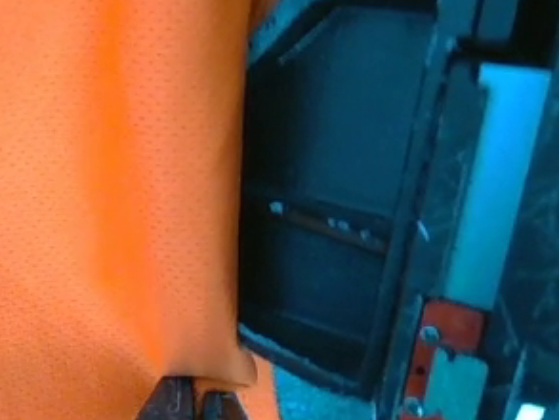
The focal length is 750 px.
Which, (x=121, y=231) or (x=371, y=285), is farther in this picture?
(x=121, y=231)

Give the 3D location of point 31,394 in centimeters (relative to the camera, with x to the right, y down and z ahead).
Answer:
(-5.3, 3.9, 15.2)

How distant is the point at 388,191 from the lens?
0.114m

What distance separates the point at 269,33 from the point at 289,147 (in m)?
0.019

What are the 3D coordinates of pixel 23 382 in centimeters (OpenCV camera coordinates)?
(-5.4, 3.6, 15.1)

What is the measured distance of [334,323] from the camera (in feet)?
0.400

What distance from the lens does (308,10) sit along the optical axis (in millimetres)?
117

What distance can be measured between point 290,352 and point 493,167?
0.046 metres

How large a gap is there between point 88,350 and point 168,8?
2.74 inches

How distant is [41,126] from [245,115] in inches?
1.58

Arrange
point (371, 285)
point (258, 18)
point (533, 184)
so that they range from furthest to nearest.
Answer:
1. point (258, 18)
2. point (371, 285)
3. point (533, 184)

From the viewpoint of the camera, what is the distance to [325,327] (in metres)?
0.123

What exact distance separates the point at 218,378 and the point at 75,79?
63 millimetres

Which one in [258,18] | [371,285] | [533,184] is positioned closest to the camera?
[533,184]

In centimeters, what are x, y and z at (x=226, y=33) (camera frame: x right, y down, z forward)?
(-1.0, -3.0, 13.4)

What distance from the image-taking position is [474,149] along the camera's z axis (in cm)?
9.1

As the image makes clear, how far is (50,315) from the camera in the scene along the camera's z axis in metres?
0.149

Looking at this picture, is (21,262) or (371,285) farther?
(21,262)

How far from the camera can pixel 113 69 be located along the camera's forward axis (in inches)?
5.49

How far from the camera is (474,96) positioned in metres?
0.091

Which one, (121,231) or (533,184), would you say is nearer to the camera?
(533,184)

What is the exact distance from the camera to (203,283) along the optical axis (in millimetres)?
135

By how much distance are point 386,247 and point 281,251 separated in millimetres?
24
